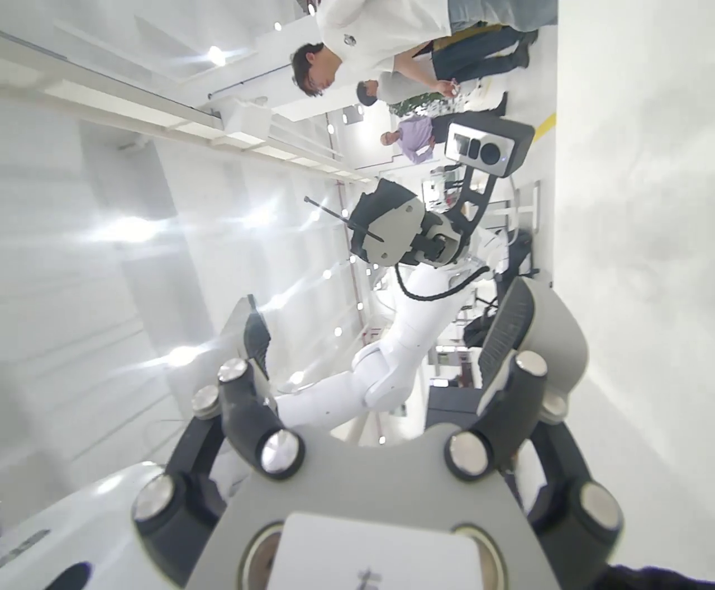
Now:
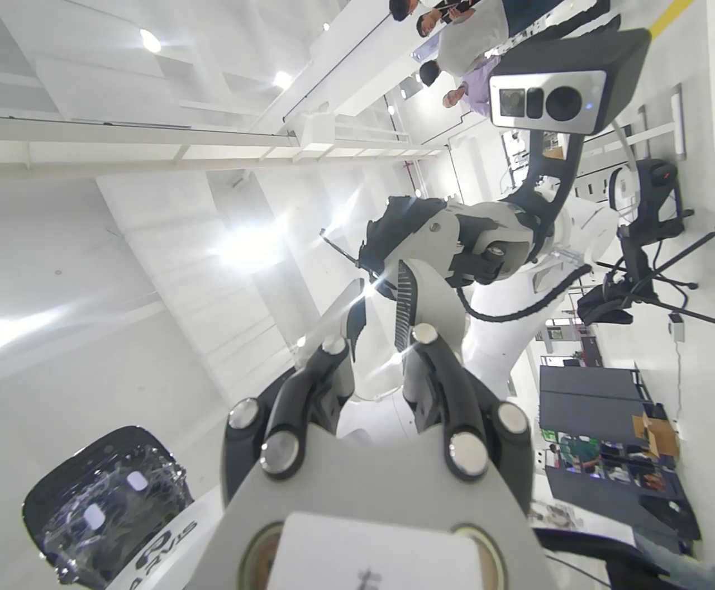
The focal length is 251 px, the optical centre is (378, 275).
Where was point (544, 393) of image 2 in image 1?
[430, 410]
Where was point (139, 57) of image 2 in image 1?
out of view
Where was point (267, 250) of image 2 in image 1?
[154, 236]
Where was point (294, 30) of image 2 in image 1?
[241, 14]
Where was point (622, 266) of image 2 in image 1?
[495, 304]
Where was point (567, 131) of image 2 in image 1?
[489, 172]
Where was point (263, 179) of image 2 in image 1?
[165, 153]
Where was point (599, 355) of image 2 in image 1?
[472, 379]
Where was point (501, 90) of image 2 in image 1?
[456, 134]
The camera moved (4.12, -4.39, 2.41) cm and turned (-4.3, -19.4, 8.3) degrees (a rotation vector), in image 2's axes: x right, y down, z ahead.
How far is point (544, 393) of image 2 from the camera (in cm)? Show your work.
In image 1: (430, 410)
Lens distortion: small
Corrected for the turn = (430, 410) rotated by (4.3, 19.4, -8.3) degrees = (546, 389)
Parallax in y = 389 - 393 = -4 px, too small to triangulate
Depth ~ 429.9 cm
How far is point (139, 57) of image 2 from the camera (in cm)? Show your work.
In image 1: out of view, so can't triangulate
Depth ~ 322.9 cm
